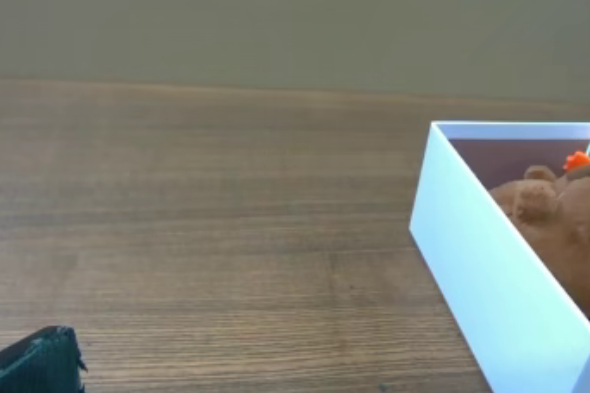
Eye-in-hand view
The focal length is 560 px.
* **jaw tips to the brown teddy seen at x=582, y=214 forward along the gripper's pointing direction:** 189 millimeters
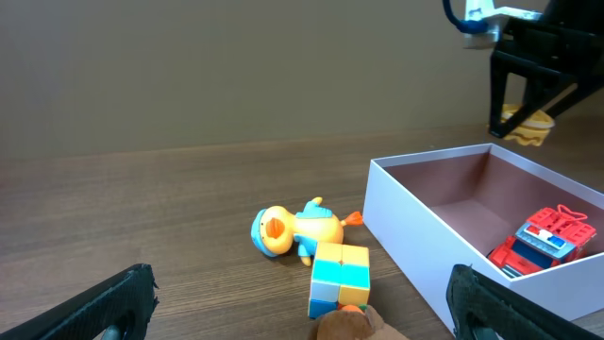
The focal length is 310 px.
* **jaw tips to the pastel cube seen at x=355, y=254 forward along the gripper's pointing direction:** 150 millimeters
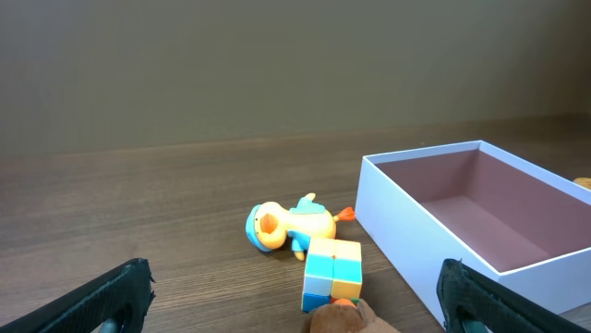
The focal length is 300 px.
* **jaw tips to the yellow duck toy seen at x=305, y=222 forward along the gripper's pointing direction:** 196 millimeters
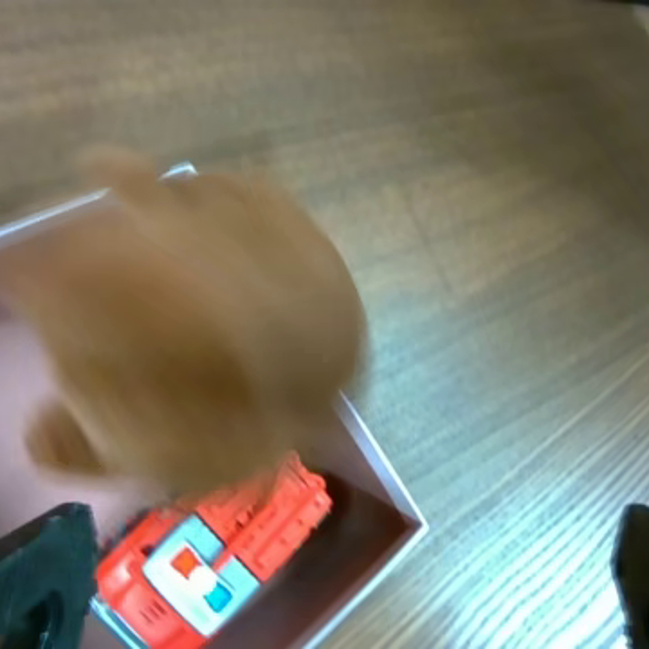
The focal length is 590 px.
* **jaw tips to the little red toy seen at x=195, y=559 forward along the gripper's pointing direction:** 92 millimeters
